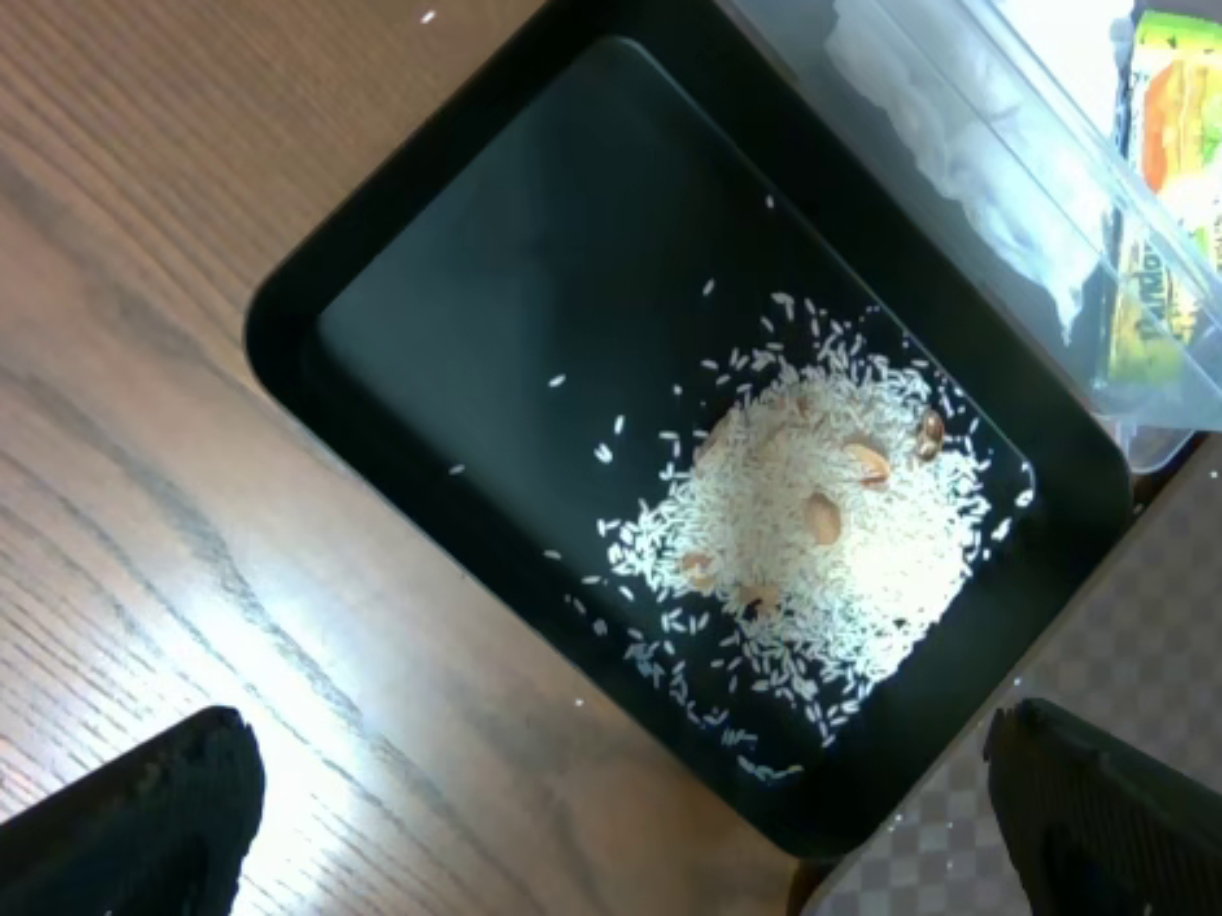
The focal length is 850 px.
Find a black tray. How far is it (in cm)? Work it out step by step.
Location: (504, 268)
Edges: (421, 133), (1006, 670)
Size in the image = sqrt((1006 - 421)**2 + (670 - 133)**2) = 794 px
Physical size ~ 28.1 cm
Distance from the camera = focal length * physical size / size in the image = 850 * 28.1 / 794 = 30.1 cm
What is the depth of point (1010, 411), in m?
0.328
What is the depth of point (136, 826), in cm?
7.3
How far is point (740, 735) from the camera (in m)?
0.320
